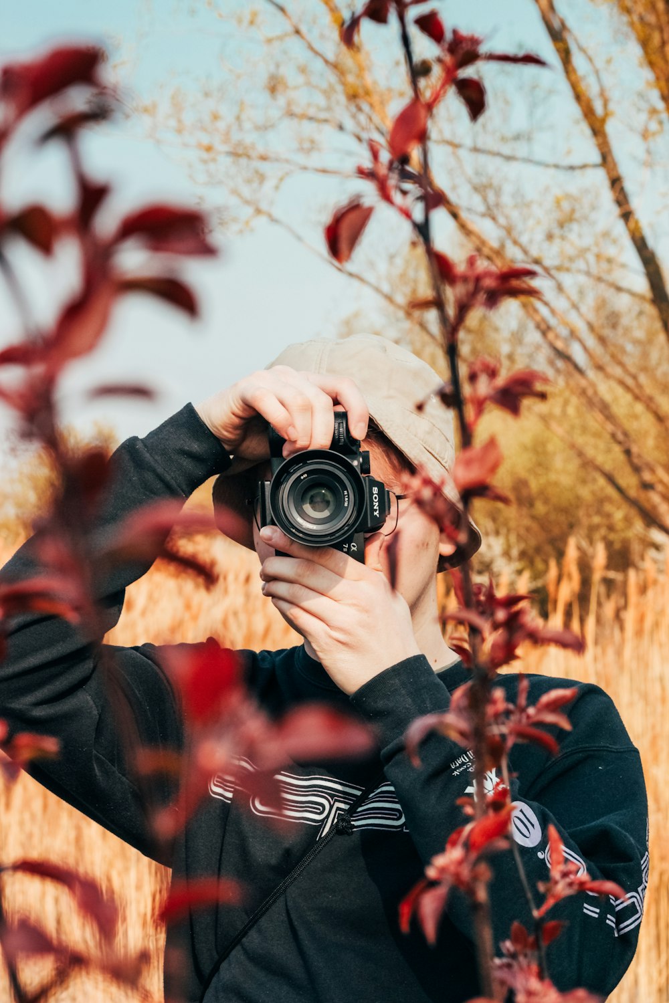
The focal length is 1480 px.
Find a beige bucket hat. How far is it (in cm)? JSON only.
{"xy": [386, 408], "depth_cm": 145.5}
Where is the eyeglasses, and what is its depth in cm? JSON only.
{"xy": [390, 513], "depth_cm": 136.8}
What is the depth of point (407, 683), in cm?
116.2
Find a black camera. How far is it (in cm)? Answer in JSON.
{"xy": [324, 493], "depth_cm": 125.5}
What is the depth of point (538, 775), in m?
1.364
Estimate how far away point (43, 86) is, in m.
0.711
